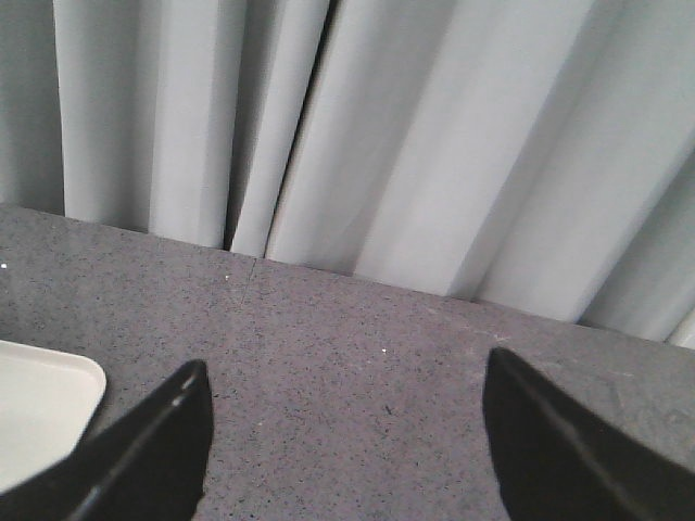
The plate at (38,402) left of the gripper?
yes
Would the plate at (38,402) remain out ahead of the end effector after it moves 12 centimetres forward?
yes
